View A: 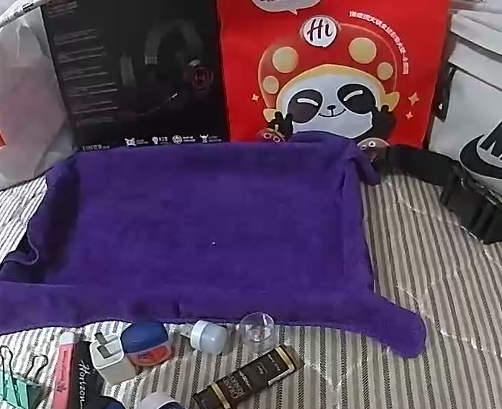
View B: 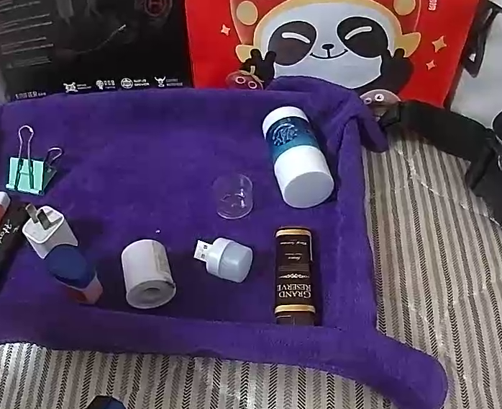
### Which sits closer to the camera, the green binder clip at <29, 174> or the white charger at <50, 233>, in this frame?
The white charger.

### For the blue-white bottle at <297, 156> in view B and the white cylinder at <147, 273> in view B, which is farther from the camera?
The blue-white bottle.

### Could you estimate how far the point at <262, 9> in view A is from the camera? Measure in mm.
Approximately 420 millimetres.

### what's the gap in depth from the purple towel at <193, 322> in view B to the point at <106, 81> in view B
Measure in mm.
Approximately 188 millimetres.

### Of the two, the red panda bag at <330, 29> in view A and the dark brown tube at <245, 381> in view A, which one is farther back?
The red panda bag.

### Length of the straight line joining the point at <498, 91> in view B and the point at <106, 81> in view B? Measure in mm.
Approximately 353 millimetres.

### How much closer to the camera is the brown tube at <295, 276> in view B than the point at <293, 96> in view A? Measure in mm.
207 millimetres.

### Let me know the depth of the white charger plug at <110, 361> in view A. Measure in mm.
Approximately 304 millimetres.

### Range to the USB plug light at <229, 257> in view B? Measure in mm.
Approximately 260 millimetres.

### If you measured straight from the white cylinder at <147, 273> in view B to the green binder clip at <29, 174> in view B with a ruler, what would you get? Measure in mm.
Approximately 164 millimetres.

